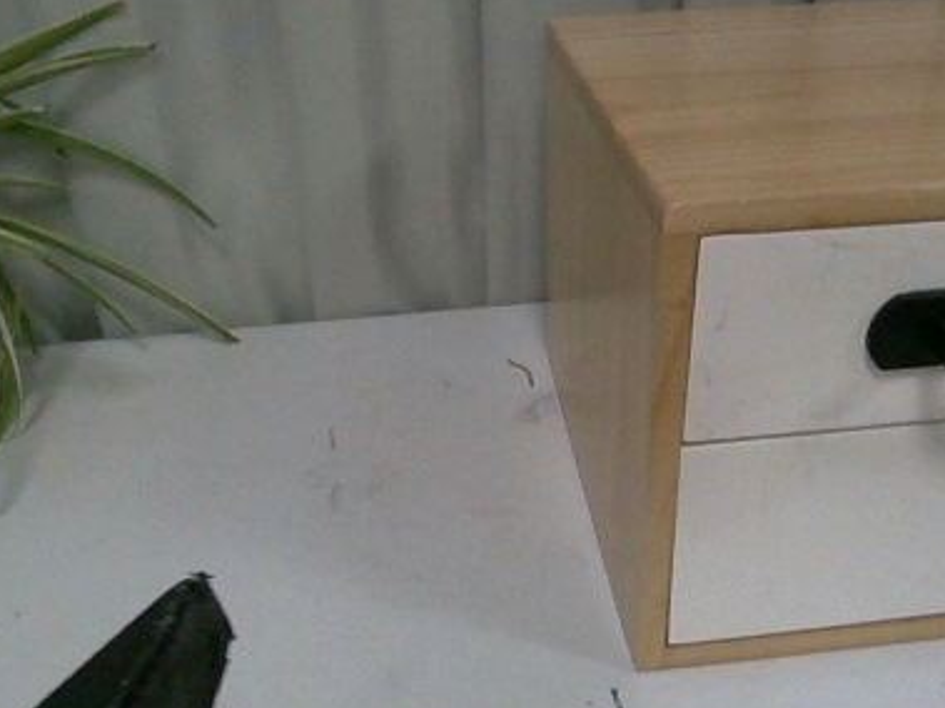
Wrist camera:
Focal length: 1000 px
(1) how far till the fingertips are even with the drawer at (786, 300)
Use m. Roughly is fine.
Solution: 0.21 m
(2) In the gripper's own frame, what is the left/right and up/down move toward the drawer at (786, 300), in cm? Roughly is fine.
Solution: right 9 cm, then down 8 cm
